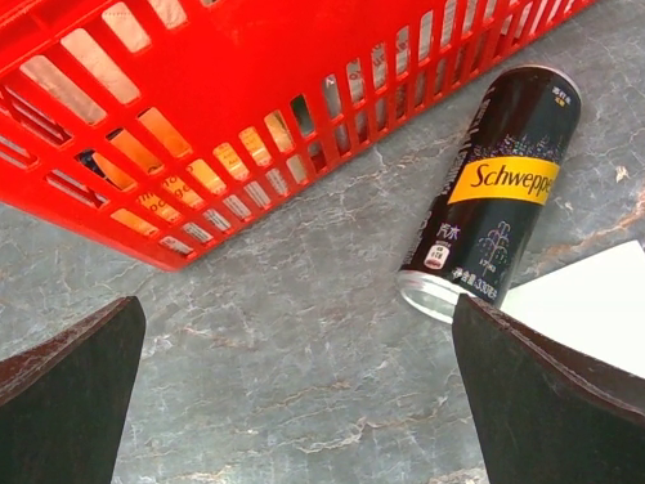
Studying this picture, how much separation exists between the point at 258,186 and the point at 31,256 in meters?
0.193

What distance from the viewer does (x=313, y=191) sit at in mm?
375

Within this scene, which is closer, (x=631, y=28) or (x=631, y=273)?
(x=631, y=273)

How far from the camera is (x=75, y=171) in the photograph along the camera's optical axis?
0.223 metres

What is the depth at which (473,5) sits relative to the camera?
0.311 metres

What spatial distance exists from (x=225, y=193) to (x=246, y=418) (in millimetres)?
133

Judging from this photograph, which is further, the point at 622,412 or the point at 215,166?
the point at 215,166

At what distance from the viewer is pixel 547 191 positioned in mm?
308

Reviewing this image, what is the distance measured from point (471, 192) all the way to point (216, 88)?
0.144 m

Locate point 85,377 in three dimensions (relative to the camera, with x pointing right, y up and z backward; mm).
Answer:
(-47, -27, -108)

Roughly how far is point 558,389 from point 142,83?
17.7 cm

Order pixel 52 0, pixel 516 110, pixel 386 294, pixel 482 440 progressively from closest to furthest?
pixel 482 440, pixel 52 0, pixel 516 110, pixel 386 294

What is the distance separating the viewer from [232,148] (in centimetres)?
27.3

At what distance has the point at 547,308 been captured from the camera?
12.63 inches

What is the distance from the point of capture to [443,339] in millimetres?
324

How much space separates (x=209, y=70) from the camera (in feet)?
0.722

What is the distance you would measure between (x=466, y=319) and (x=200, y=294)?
25.1 centimetres

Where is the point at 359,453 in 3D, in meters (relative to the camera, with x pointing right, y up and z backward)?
(0.021, -0.118, -0.308)

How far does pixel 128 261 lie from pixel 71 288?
0.146 ft

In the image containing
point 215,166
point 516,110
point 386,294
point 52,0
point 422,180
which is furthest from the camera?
point 422,180

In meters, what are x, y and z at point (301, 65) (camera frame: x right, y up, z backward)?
(-0.010, 0.080, -0.252)

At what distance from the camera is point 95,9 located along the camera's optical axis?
160 millimetres
